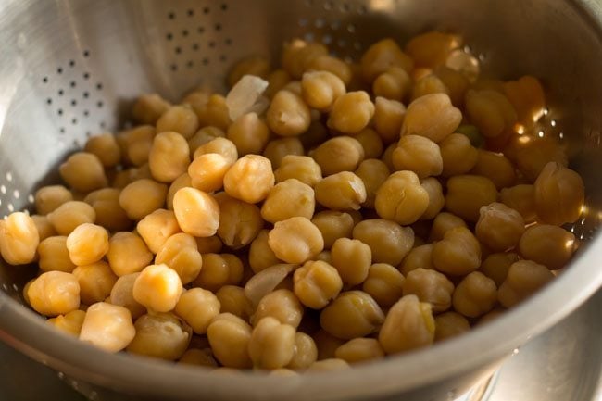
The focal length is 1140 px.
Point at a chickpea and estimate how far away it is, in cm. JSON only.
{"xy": [558, 194], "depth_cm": 26.0}
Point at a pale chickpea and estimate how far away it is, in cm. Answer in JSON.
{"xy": [160, 336], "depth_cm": 25.0}
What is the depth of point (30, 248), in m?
0.27
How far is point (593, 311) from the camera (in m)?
0.29
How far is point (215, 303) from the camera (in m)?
0.26
